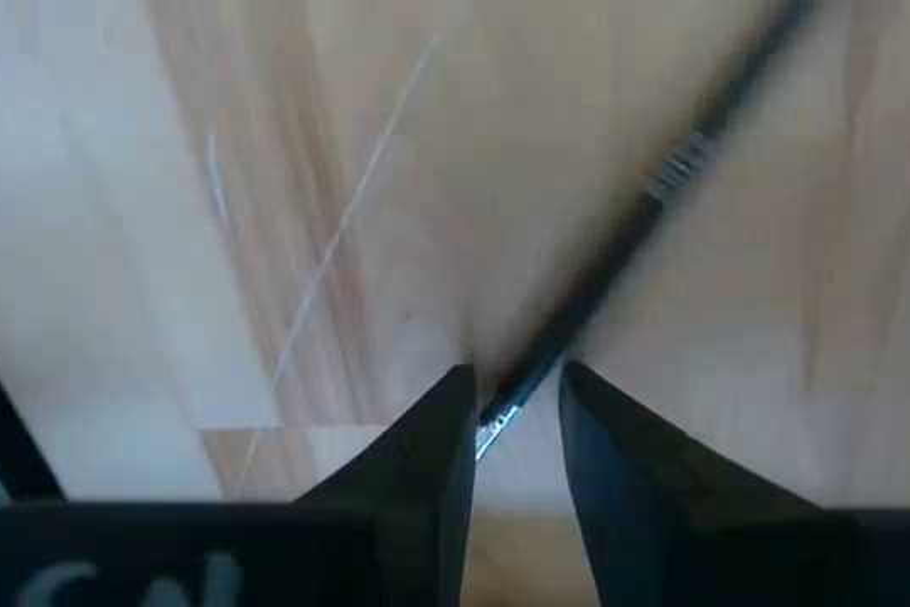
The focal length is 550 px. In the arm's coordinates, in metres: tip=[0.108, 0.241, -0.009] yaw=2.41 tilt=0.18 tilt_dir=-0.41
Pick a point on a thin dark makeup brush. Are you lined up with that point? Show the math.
Thin dark makeup brush: at (676, 161)
Going straight down, the gripper lands at: (523, 394)
Gap right in the image ≈ 0.022 m
Gap up in the image ≈ 0.046 m
Image right, in the arm's axes = (cos(yaw), sin(yaw)) = (cos(2.41), sin(2.41)) = (-0.744, 0.668)
Image up, in the arm's axes = (-sin(yaw), cos(yaw)) = (-0.668, -0.744)
Move = gap right * image right + gap up * image up = 0.022 * (-0.744, 0.668) + 0.046 * (-0.668, -0.744) = (-0.047, -0.020) m
New position = tip + move = (0.108, 0.241) + (-0.047, -0.020) = (0.061, 0.221) m
Length of the move = sqrt((-0.047)^2 + (-0.020)^2) = 0.051 m
Lined up (within 0.02 m)? 0.051 >= 0.02, so no
